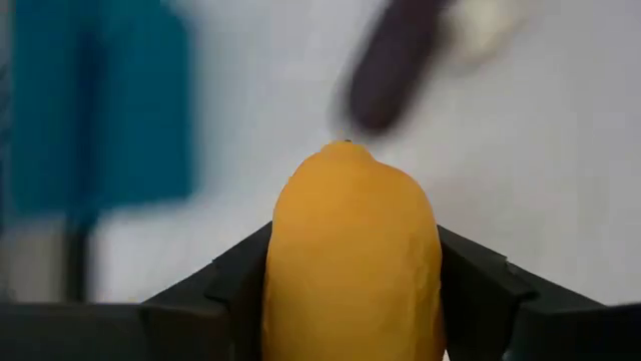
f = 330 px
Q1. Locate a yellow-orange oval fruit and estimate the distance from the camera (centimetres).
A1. (350, 250), 7 cm

